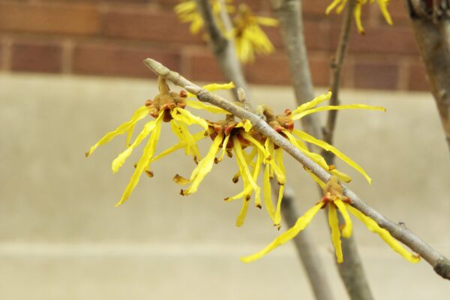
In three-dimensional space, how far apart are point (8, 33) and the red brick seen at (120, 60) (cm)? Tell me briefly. Point (8, 33) and the red brick seen at (120, 60) sit about 20.5 centimetres from each other.
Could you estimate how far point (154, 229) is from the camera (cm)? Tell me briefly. The z-distance from the camera to point (154, 229) is 184.2 centimetres.
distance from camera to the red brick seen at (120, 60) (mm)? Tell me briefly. The camera sees the red brick seen at (120, 60) at a depth of 1856 millimetres.
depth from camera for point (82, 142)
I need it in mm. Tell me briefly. The range from the camera to point (82, 142) is 1820 millimetres.
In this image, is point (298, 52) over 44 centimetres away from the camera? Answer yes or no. Yes.
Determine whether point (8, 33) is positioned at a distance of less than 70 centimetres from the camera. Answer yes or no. No.
